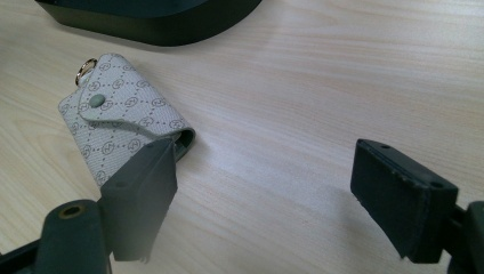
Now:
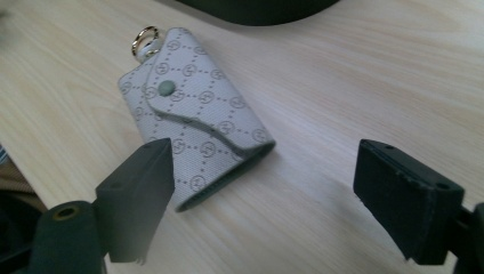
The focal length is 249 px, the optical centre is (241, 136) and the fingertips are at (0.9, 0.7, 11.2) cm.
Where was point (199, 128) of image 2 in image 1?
[126, 129]
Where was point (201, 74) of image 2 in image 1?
[128, 85]
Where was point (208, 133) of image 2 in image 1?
[134, 132]
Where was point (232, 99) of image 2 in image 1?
[153, 100]
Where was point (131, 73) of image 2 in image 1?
[70, 97]
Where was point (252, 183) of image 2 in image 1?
[187, 175]
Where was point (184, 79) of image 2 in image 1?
[113, 91]
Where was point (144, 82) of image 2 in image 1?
[79, 100]
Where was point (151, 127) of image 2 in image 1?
[85, 137]
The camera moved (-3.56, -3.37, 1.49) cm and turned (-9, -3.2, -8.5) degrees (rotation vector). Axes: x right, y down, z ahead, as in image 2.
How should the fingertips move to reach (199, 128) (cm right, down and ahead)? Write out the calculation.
Match in image 1: (126, 129)
Lens distortion: small
Corrected for the turn = (126, 129) rotated by (9, 3.2, 8.5) degrees = (145, 74)
Parallax in x = 145 − 199 = -54 px
Pixels from centre = 145 − 241 = -96 px
Depth = (focal length × move right − pixels from centre × move ahead) ÷ parallax = (249 × (-3.56) − (-96) × 1.49) ÷ (-54) = (-886.44 − (-143.04)) ÷ (-54) = -743.4 ÷ (-54) = 13.8 cm
Right of the camera = (x − centre x) × depth ÷ focal length = (199 − 241) × 13.8 ÷ 249 = -2.3 cm
Down from the camera = (y − centre y) × depth ÷ focal length = (128 − 136) × 13.8 ÷ 249 = -0.4 cm
Offset = (right, down, depth) − fingertips = (-2.3, -0.4, 13.8) − (0.9, 0.7, 11.2) = (-3.2, -1.1, 2.6) cm
Between the fingers? no
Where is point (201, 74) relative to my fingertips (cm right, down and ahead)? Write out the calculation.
Match in image 1: (128, 85)
Lens distortion: small
Corrected for the turn = (128, 85) rotated by (9, 3.2, 8.5) degrees = (151, 28)
Parallax in x = 151 − 201 = -50 px
Pixels from centre = 151 − 241 = -90 px
Depth = (focal length × move right − pixels from centre × move ahead) ÷ parallax = (249 × (-3.56) − (-90) × 1.49) ÷ (-50) = (-886.44 − (-134.1)) ÷ (-50) = -752.34 ÷ (-50) = 15.0 cm
Right of the camera = (x − centre x) × depth ÷ focal length = (201 − 241) × 15.0 ÷ 249 = -2.4 cm
Down from the camera = (y − centre y) × depth ÷ focal length = (74 − 136) × 15.0 ÷ 249 = -3.7 cm
Offset = (right, down, depth) − fingertips = (-2.4, -3.7, 15.0) − (0.9, 0.7, 11.2) = (-3.3, -4.4, 3.8) cm
Between the fingers? no
